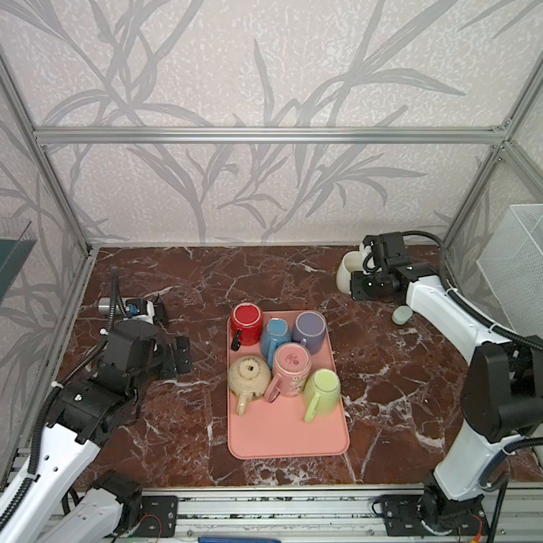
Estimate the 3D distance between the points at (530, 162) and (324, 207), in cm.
52.2
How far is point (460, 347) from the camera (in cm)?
55.5
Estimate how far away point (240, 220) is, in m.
1.22
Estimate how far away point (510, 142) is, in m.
0.96
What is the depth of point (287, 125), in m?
0.97
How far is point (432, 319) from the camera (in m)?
0.62
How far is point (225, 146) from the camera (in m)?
1.02
